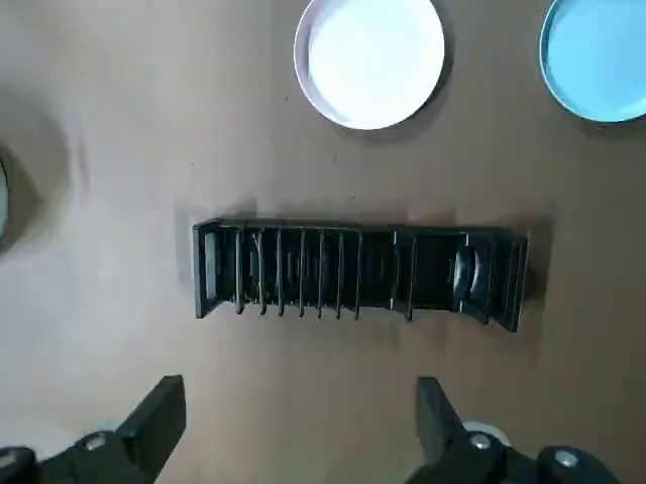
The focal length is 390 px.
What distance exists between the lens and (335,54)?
502 mm

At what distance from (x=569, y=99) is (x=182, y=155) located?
0.513 meters

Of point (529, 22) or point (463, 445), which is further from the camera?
point (529, 22)

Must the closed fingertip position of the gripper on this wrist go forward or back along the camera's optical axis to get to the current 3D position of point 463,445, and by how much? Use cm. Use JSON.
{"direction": "back", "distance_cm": 6.1}

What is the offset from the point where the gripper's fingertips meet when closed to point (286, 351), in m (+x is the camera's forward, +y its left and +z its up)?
(0.421, 0.048, -0.105)

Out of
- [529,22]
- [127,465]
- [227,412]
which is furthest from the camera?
[227,412]

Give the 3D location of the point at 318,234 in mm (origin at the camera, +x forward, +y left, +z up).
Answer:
(508, 8, 12)

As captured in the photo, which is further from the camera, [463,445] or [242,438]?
[242,438]

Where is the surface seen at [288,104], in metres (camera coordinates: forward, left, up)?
(0.517, 0.048, 0.185)

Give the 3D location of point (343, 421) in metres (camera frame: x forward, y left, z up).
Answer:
(0.590, -0.029, -0.271)

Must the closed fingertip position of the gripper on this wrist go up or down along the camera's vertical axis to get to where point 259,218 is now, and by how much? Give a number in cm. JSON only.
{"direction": "up", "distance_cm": 9.0}

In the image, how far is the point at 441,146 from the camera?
51.2 centimetres

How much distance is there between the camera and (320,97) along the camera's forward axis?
0.512 meters

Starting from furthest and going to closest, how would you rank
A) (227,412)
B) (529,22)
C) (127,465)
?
(227,412) → (529,22) → (127,465)

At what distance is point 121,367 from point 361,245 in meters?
0.416

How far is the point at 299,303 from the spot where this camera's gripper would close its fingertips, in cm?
37.6

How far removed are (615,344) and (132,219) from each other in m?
0.705

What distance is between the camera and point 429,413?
11.6 centimetres

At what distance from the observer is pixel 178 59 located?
517 mm

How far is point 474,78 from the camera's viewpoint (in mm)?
496

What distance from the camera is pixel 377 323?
56.1cm

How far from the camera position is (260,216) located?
54.4 centimetres

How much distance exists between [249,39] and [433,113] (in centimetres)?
25.8

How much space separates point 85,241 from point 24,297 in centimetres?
13.7

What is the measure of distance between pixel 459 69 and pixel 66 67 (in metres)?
0.525

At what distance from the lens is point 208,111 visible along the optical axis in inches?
20.68
